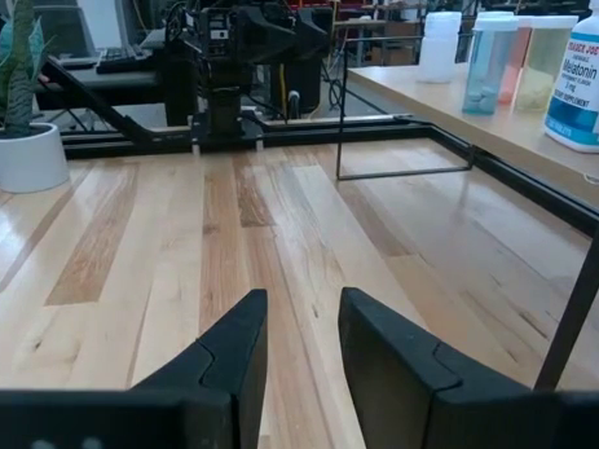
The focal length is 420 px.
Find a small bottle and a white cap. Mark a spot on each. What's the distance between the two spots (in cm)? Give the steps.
Small bottle: pixel (494, 36), depth ≈ 28.4 cm
White cap: pixel (540, 21), depth ≈ 28.7 cm
Gap across the image ≈ 3.5 cm
Depth gap = 28.7 - 28.4 = 0.3 cm
Straight-line distance = √(gap across the image² + depth gap²) = √(3.5² + 0.3²) = 3.5 cm
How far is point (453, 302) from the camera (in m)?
0.350
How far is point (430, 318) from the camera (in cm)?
33.3
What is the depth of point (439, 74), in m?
0.435
